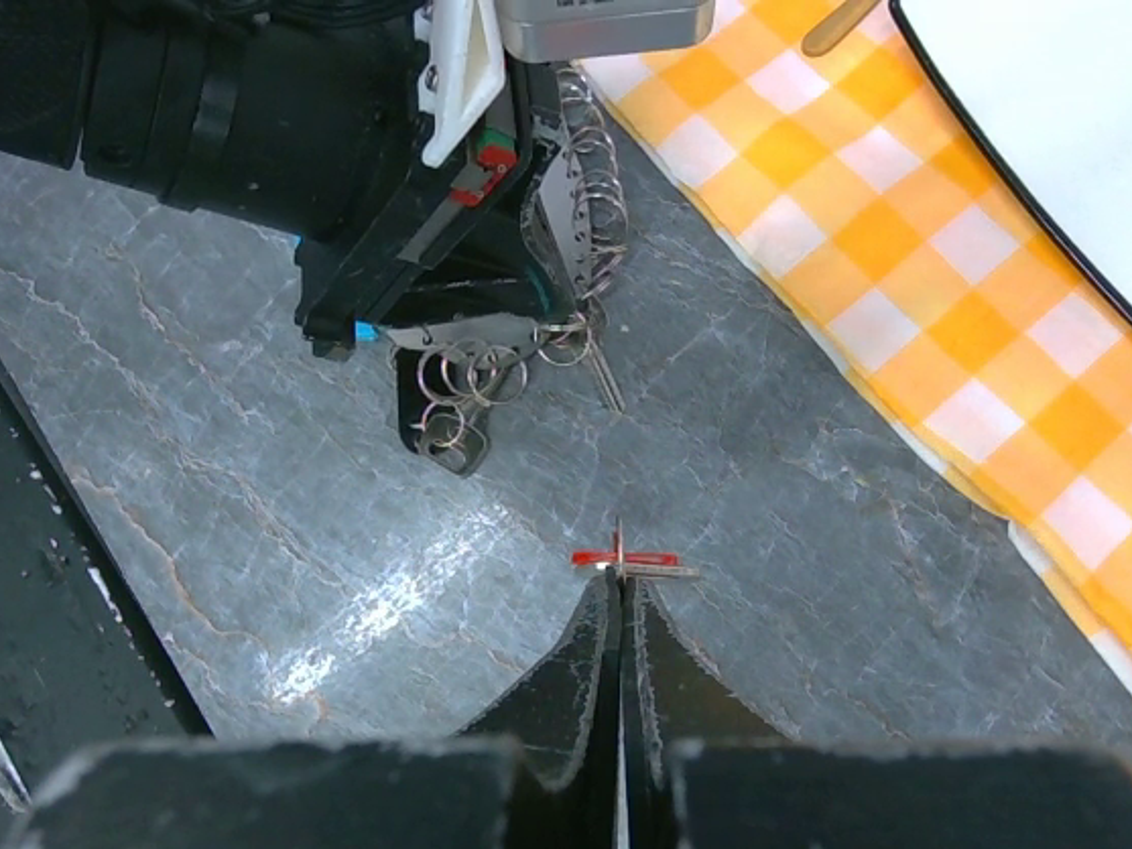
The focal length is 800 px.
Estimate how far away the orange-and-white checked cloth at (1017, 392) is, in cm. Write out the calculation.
True size: about 8.7 cm
Opposite edges: (934, 466), (1109, 311)
Size in pixels = sqrt((1109 - 934)^2 + (466 - 311)^2) = 234 px
Distance from the camera = focal length * true size / size in pixels = 800 * 8.7 / 234 = 29.7 cm
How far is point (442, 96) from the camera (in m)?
0.162
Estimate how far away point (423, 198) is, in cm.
17.9
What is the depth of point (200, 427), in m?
0.321
